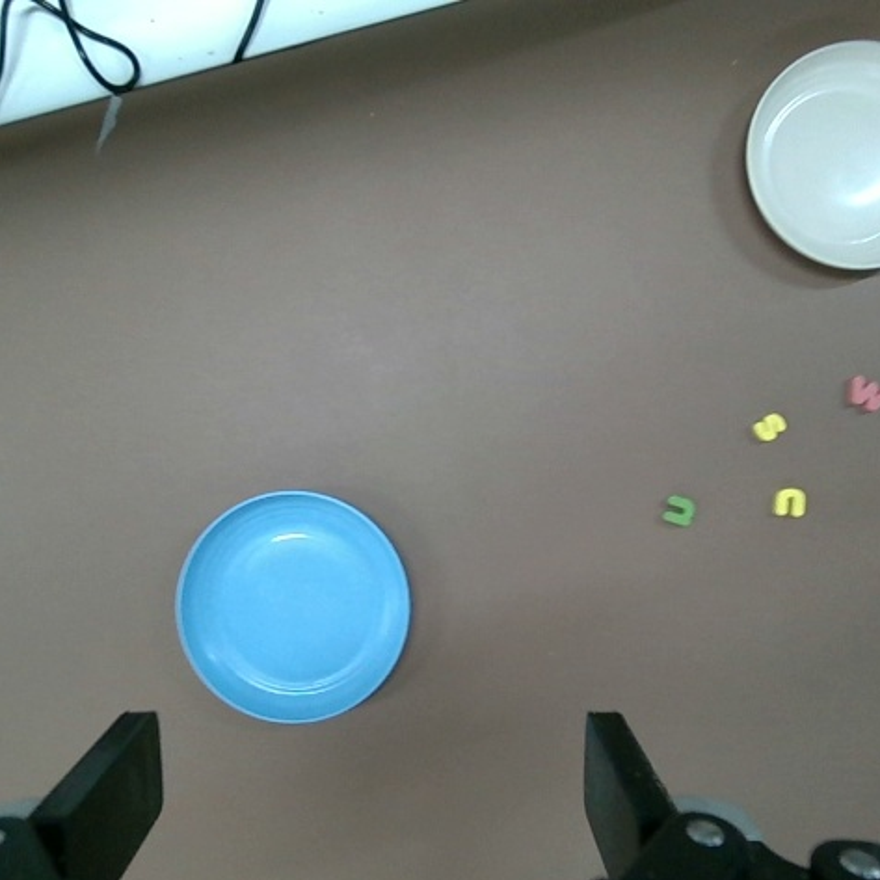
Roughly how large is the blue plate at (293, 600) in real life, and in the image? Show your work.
Real size ≈ 19.7 cm
Edges: (177, 607), (408, 607)
Size in the image = 408 - 177 = 231 px
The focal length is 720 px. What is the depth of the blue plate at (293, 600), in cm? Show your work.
Depth = focal length · real size / size in the image = 720 · 19.7 / 231 = 61.4 cm
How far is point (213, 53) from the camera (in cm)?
63.7
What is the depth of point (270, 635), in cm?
62.6
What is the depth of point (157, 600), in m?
0.634
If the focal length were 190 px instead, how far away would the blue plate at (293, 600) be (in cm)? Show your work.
Depth = focal length · real size / size in the image = 190 · 19.7 / 231 = 16.2 cm
